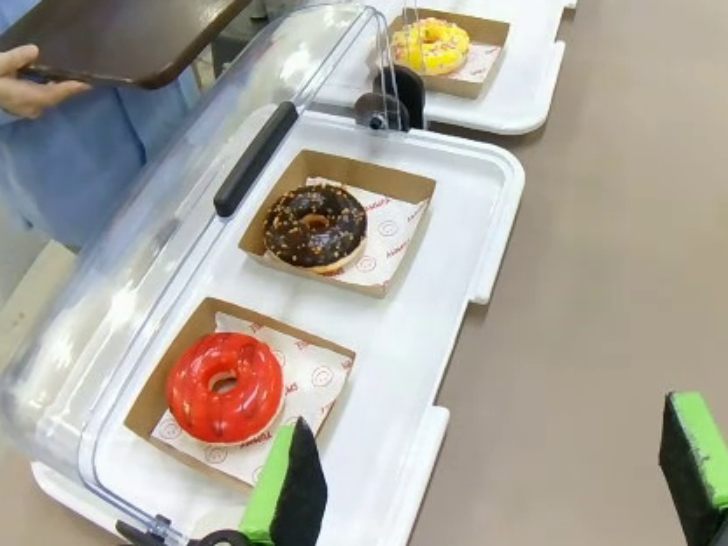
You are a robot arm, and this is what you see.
Q: Please identify which of the point at (693, 293) and the point at (683, 0) is nearest the camera.
(A) the point at (693, 293) (B) the point at (683, 0)
A: A
Q: Estimate the distance between the camera and the point at (42, 349).
(A) 0.332 meters (B) 0.590 meters (C) 1.050 meters
A: A
Q: How far does the point at (620, 289) sit from the point at (683, 0)?
(A) 1.149 meters (B) 0.796 meters (C) 1.657 meters (D) 0.552 meters
A: D
Q: What's the camera's distance to the point at (699, 310)?
(A) 0.230 meters (B) 0.503 meters
A: B
Q: Judge whether the point at (9, 67) lies more than 0.6 meters away from the camera.
(A) No (B) Yes
A: A
Q: Where along the depth axis is the point at (620, 289), counting from the camera?
(A) 0.524 meters (B) 0.249 meters
A: A
Q: Camera-to-point at (522, 520) range?
(A) 0.884 meters (B) 0.422 meters
A: B
